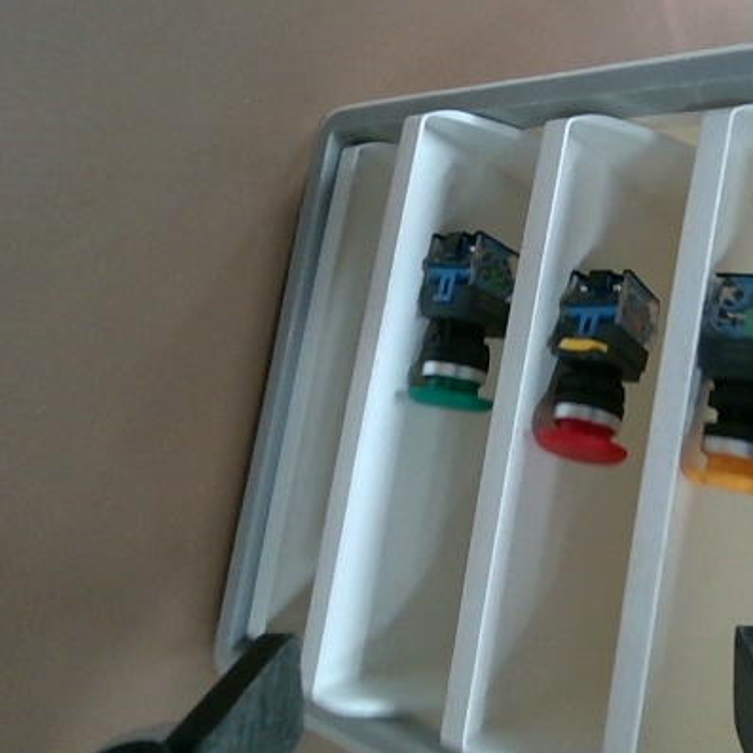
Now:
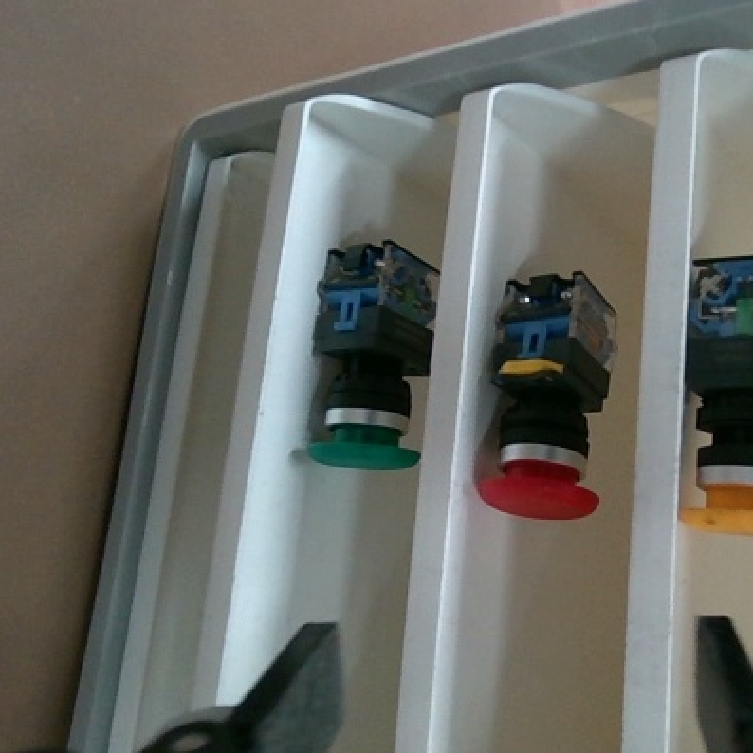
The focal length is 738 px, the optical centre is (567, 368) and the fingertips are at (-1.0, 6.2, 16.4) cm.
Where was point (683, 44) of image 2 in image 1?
[724, 96]
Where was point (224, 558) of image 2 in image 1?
[344, 469]
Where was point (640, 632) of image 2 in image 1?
[639, 554]
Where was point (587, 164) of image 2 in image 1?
[646, 174]
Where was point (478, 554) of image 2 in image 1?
[531, 485]
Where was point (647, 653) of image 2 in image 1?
[643, 569]
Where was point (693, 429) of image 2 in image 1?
[704, 406]
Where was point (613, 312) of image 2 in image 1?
[657, 301]
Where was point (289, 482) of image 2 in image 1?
[393, 415]
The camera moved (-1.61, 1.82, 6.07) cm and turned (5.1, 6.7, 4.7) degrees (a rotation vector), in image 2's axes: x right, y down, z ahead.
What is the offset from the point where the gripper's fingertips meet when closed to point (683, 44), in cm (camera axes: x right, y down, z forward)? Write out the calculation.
Same point in image 1: (724, 96)
Lens distortion: small
Corrected for the turn = (724, 96) rotated by (-5.1, -6.7, -4.7) degrees = (613, 164)
Disparity in y = 164 - 44 = 120 px
Pixels from centre = 164 - 368 = -204 px
Depth = (focal length × move down - pixels from centre × move ahead) / disparity = (738 × 1.82 - (-204) × 6.07) / 120 = (1343.16 - (-1238.28)) / 120 = 2581.44 / 120 = 21.5 cm
Right of the camera = (x - centre x) × depth / focal length = (683 - 567) × 21.5 / 738 = 3.4 cm
Down from the camera = (y - centre y) × depth / focal length = (44 - 368) × 21.5 / 738 = -9.4 cm
Offset = (right, down, depth) - fingertips = (3.4, -9.4, 21.5) - (-1.0, 6.2, 16.4) = (4.4, -15.6, 5.1) cm
Between the fingers? no
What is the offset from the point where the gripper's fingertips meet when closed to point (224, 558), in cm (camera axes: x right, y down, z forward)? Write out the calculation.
Same point in image 1: (344, 469)
Lens distortion: small, but the parallax is too slight for a reliable depth
Depth ≈ 22.6 cm
Right of the camera = (x - centre x) × depth / focal length = (224 - 567) × 22.6 / 738 = -10.5 cm
Down from the camera = (y - centre y) × depth / focal length = (558 - 368) × 22.6 / 738 = 5.8 cm
Offset = (right, down, depth) - fingertips = (-10.5, 5.8, 22.6) - (-1.0, 6.2, 16.4) = (-9.5, -0.4, 6.2) cm
Between the fingers? no
